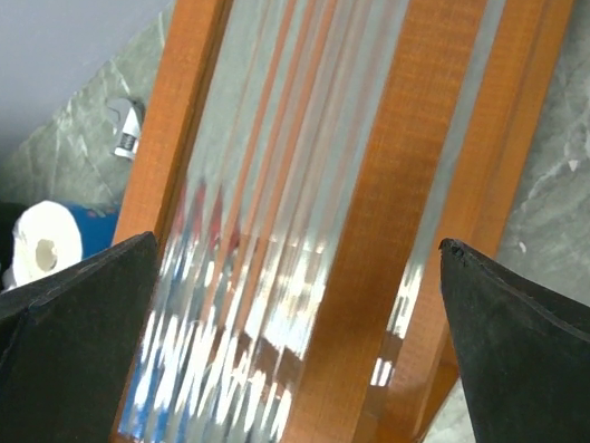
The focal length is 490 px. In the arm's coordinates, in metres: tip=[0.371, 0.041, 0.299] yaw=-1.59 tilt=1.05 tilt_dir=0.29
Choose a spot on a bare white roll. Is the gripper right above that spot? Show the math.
Bare white roll: at (49, 248)
Spot straight below the gripper: (474, 236)
Gap right in the picture: about -0.390 m
Gap up in the picture: about -0.011 m
Picture right, in the arm's axes = (cos(yaw), sin(yaw)) = (cos(-1.59), sin(-1.59)) = (-0.019, -1.000)
Picture up, in the arm's axes = (-sin(yaw), cos(yaw)) = (1.000, -0.019)
Move = gap right * picture right + gap up * picture up = -0.390 * (-0.019, -1.000) + (-0.011) * (1.000, -0.019) = (-0.004, 0.390) m
Target = tip + move = (0.371, 0.041) + (-0.004, 0.390) = (0.367, 0.431) m
Distance to move = sqrt((-0.004)^2 + 0.390^2) = 0.390 m
Lined up (within 0.02 m)? 0.390 >= 0.02, so no
